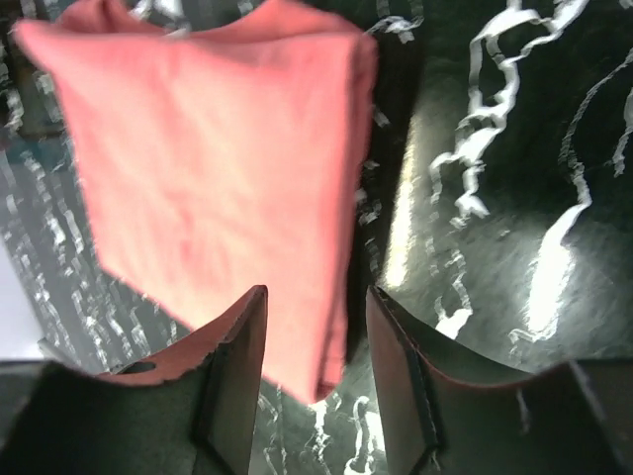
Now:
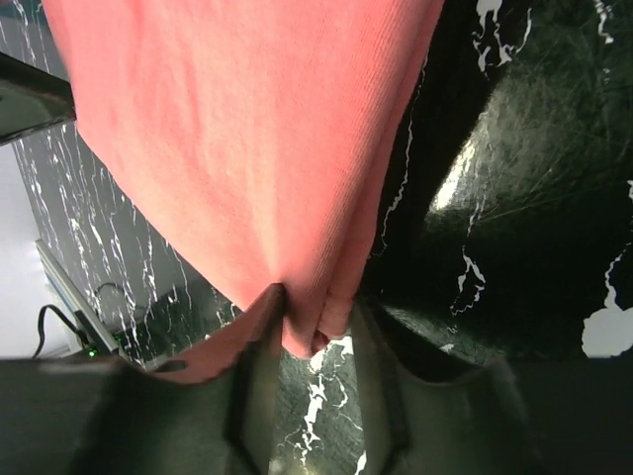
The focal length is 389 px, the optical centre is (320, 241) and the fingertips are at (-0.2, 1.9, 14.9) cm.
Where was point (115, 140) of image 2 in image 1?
[135, 257]
